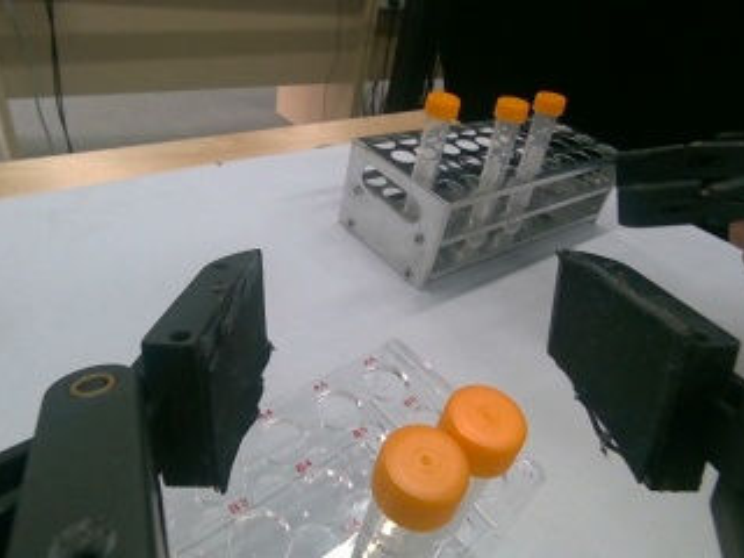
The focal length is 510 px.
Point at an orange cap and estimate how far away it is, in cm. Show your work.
Location: (421, 475)
Opposite edges: (396, 521), (441, 432)
Apparent size = √((441 − 396)² + (521 − 432)²) = 100 px
Physical size ≈ 2.2 cm
Depth = focal length × physical size / apparent size = 510 × 2.2 / 100 = 11.2 cm
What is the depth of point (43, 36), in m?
1.279
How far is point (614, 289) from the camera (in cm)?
8.4
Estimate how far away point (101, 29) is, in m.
1.351
